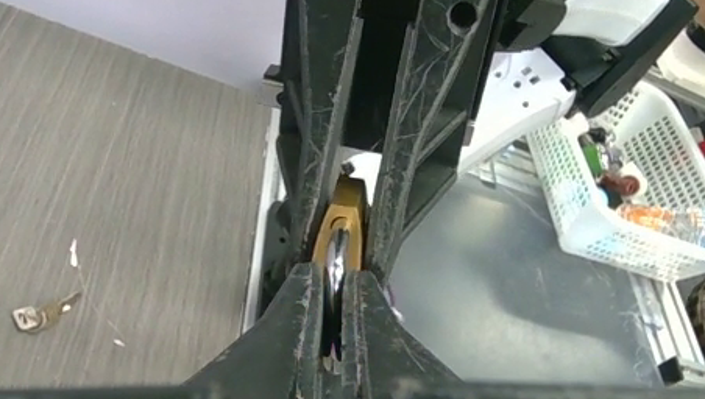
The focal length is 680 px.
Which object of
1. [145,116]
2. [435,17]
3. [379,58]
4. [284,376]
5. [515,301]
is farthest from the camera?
[515,301]

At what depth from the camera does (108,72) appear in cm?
71.0

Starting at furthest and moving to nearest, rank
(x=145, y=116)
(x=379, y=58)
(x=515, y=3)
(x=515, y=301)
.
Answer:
(x=515, y=301) → (x=145, y=116) → (x=515, y=3) → (x=379, y=58)

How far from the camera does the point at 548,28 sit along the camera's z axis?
346mm

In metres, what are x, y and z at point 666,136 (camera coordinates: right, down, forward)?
(0.472, -0.095, 1.018)

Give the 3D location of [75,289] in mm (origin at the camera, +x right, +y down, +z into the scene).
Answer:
(-225, 73, 543)

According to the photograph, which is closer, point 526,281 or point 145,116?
point 145,116

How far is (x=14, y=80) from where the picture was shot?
25.51 inches

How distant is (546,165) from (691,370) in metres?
0.30

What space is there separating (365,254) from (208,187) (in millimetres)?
518

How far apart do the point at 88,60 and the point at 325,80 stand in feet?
1.97

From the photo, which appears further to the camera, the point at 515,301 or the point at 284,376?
the point at 515,301

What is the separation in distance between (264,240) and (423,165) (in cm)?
44.4

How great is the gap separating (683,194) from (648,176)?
0.07 meters

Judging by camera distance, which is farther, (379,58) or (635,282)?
(635,282)

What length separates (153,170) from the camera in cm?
65.5

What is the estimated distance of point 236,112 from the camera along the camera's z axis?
29.91 inches

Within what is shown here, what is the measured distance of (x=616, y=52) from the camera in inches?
20.83

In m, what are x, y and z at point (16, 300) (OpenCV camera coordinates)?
(-0.261, 0.078, 0.517)

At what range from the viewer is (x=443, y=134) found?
20.9cm

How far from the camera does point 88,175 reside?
61.8cm

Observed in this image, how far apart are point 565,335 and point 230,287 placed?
0.39 meters

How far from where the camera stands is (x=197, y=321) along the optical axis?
576mm
